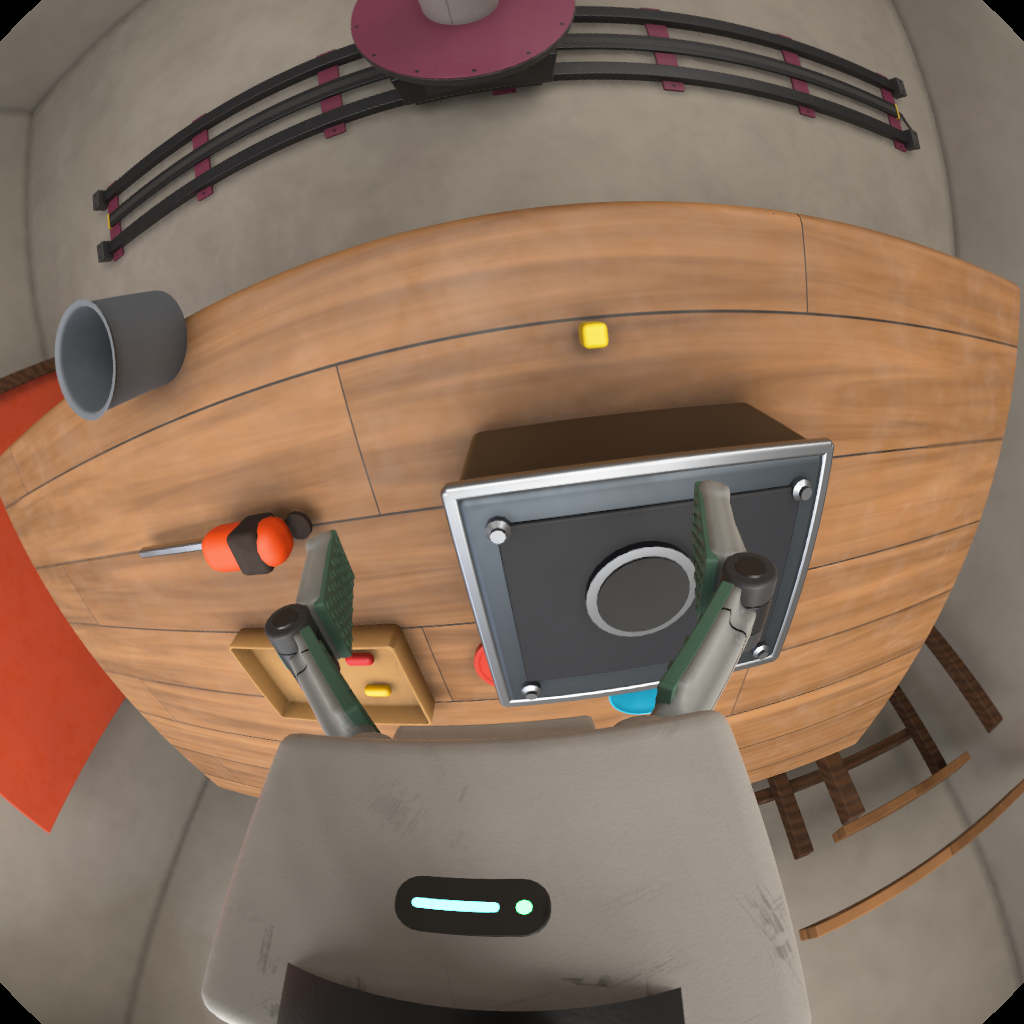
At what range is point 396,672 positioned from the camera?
0.434m

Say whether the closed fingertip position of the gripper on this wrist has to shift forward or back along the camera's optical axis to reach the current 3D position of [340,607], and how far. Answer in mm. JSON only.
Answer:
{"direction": "back", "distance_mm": 27}

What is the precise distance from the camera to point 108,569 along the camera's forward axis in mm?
390

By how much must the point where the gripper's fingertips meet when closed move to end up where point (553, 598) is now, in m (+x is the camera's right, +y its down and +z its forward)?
(0.024, 0.042, 0.082)

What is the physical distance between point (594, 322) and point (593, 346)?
0.017m

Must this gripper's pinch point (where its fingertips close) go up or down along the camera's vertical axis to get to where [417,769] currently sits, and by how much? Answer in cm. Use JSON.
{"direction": "down", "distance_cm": 3.0}

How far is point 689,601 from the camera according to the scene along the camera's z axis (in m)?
0.234

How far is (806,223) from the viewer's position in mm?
213

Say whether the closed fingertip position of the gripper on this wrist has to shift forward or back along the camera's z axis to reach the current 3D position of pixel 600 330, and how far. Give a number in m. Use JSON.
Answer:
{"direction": "forward", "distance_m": 0.089}

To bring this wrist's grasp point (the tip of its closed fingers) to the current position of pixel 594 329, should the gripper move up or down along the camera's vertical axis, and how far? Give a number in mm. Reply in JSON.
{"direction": "up", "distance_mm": 124}

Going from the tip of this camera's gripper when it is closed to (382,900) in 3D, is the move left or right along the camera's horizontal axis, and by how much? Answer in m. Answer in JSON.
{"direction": "left", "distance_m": 0.017}

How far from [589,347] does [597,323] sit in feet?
0.055

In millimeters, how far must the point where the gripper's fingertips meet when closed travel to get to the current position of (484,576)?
85

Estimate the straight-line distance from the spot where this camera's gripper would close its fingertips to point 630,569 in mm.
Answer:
91

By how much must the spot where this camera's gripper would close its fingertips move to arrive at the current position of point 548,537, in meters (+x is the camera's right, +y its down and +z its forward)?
(0.019, 0.006, 0.061)

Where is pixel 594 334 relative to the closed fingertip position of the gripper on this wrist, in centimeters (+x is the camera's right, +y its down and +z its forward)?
(5.2, -12.1, 9.0)

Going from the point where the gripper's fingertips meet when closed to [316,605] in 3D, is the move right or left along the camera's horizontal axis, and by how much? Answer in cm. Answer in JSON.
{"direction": "left", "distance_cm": 6.0}

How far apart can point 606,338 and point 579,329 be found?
0.069ft

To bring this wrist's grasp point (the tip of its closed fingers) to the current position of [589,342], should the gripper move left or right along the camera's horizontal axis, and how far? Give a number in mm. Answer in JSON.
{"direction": "right", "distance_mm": 49}

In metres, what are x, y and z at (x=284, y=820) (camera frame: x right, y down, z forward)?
(-0.034, 0.046, 0.044)
